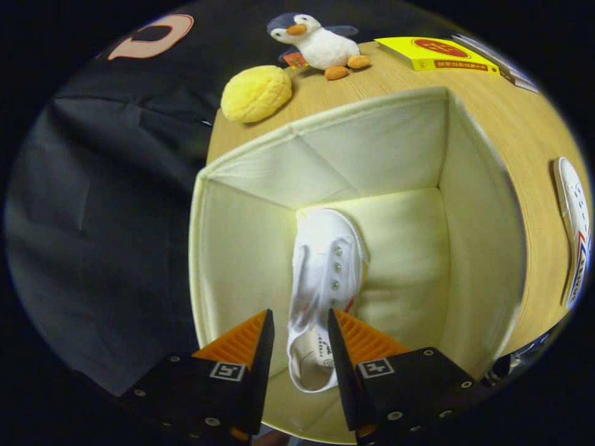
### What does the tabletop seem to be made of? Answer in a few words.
Light-coloured wood or wood laminate

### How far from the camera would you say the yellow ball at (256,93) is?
301 millimeters.

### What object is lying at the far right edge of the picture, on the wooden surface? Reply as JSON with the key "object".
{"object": "white shoe"}

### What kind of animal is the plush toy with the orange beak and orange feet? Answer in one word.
Penguin

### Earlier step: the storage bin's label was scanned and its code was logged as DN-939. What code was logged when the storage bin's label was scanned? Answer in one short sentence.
The logged code was DN-939.

